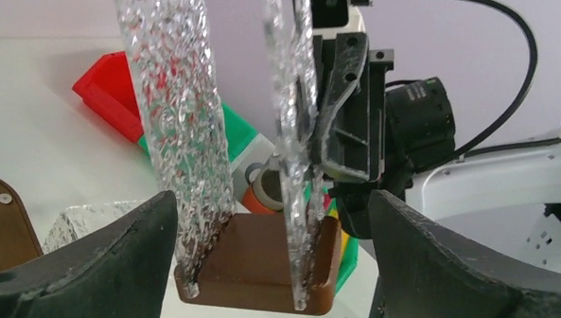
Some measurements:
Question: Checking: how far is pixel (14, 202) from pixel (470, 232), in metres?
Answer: 0.777

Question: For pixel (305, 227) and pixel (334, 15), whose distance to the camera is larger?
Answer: pixel (334, 15)

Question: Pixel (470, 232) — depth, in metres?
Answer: 0.819

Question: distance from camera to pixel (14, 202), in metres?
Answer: 0.395

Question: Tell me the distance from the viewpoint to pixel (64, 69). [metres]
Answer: 0.631

